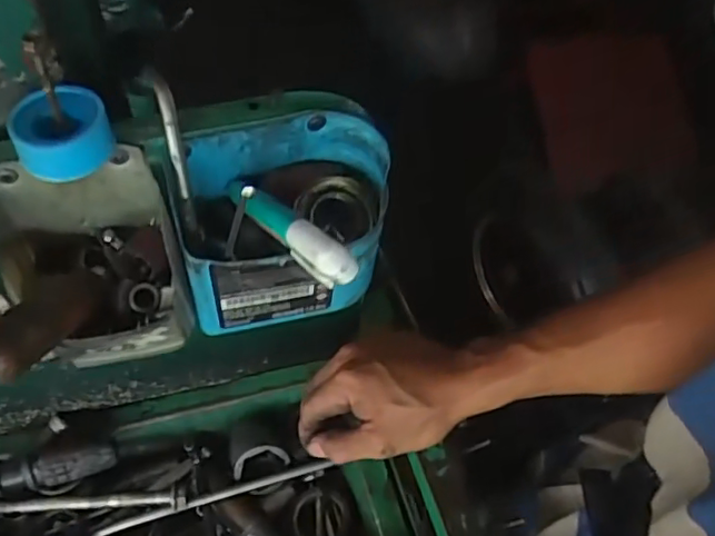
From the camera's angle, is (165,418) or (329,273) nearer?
(329,273)

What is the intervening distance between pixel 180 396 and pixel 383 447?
0.207 meters

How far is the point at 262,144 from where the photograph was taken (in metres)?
0.332

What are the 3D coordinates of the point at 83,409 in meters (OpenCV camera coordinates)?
(-0.236, 0.123, 0.522)

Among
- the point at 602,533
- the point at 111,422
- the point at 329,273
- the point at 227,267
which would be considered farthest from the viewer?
the point at 111,422

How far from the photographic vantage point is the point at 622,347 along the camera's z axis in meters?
0.440

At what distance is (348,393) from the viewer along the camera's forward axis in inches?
17.44

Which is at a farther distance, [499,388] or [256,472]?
[256,472]

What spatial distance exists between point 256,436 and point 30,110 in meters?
0.380

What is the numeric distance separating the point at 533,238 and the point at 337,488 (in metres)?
1.209

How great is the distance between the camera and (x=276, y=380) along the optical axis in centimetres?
57.2

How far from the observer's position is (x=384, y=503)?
1.684 feet

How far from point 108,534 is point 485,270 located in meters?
1.193

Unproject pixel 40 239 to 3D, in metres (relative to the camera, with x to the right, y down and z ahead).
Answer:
(-0.177, -0.016, 0.339)

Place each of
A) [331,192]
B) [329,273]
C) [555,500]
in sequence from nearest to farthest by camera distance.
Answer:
[329,273], [331,192], [555,500]

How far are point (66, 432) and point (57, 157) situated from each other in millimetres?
318

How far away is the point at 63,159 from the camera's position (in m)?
0.279

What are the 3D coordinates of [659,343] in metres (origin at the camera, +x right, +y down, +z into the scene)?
(0.192, 0.049, 0.434)

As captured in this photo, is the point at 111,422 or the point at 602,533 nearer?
the point at 602,533

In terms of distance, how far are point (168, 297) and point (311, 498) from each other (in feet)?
0.942

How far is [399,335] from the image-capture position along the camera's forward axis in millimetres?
509

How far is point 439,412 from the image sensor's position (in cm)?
45.0

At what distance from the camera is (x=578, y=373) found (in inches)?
17.71
